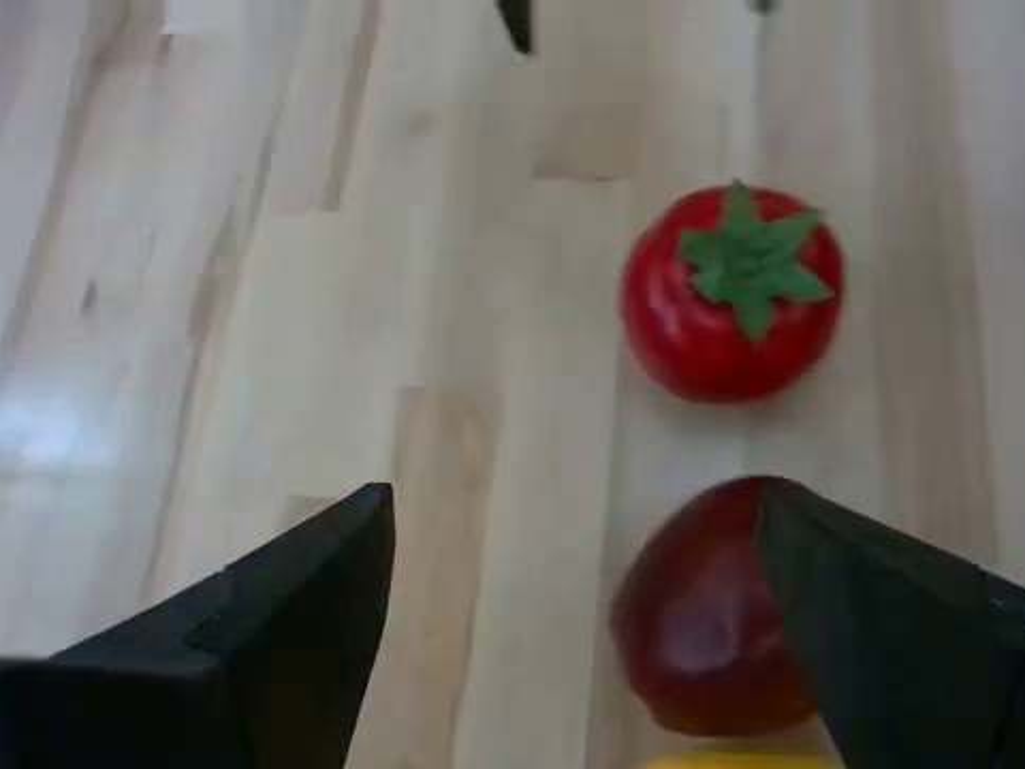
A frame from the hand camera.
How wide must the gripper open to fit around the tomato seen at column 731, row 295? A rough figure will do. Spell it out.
Sixty-three millimetres.

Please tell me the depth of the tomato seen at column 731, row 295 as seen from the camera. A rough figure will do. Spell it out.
One hundred ninety-four millimetres.

